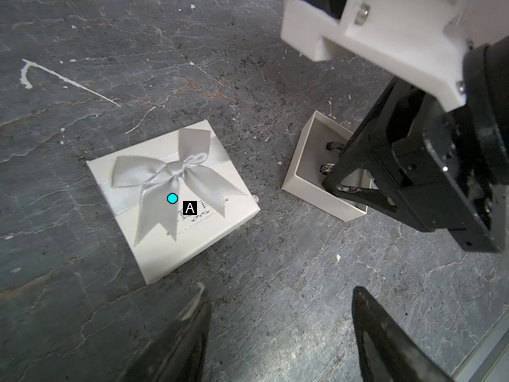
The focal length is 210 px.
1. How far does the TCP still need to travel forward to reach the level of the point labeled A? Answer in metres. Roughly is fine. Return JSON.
{"estimate_m": 0.05}
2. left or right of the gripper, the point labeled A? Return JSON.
{"estimate": "left"}
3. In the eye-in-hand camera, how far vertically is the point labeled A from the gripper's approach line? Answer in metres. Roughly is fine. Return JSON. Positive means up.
{"up_m": 0.02}
